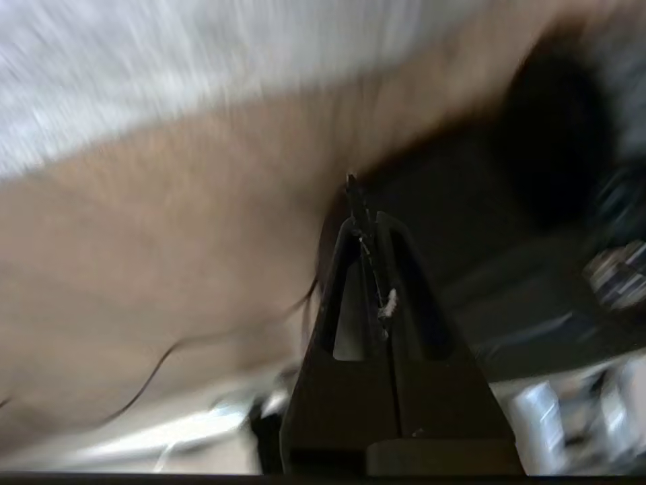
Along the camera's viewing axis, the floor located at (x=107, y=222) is 43 cm out.
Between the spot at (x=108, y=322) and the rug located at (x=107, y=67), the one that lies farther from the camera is the spot at (x=108, y=322).
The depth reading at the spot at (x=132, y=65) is 28 cm.
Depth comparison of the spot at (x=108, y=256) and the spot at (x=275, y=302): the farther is the spot at (x=275, y=302).
